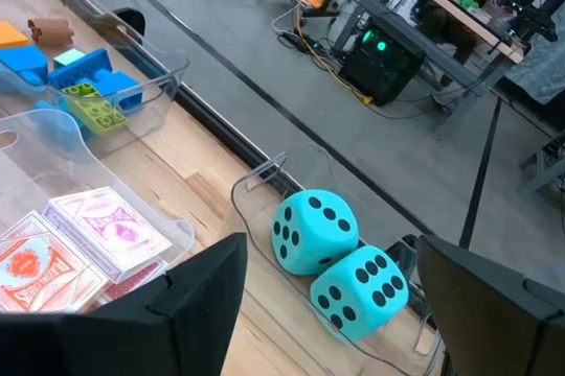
**Question:** Which direction, right or left in the image, do you nudge the green brick at (103,118) to move it nearer the dice at (314,231)?
a: right
b: left
**Answer:** a

**Question:** Suppose a fan blew on the green brick at (103,118) from the side that faces away from the centre of the picture. Which way would it get pushed, left or right?
a: right
b: left
**Answer:** a

**Question:** Using the usual image convention with the origin at the top-left corner, which has a smaller row index: the green brick at (103,118) or the dice at (314,231)?
a: the dice
b: the green brick
**Answer:** b

